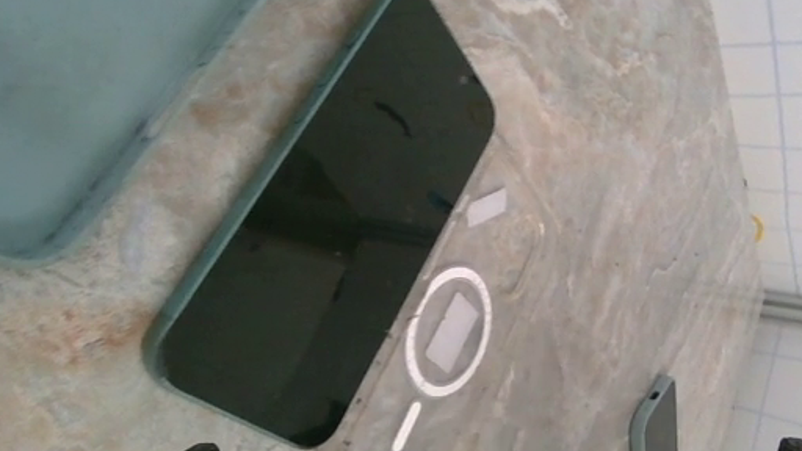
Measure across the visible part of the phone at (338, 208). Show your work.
Physical span ≈ 14.4 cm
Opposite edges: (225, 411), (443, 22)
Span in pixels = √((443 − 225)² + (411 − 22)²) = 446 px
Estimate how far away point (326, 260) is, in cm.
18.7
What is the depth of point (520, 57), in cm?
27.5
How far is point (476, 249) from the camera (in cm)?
26.6
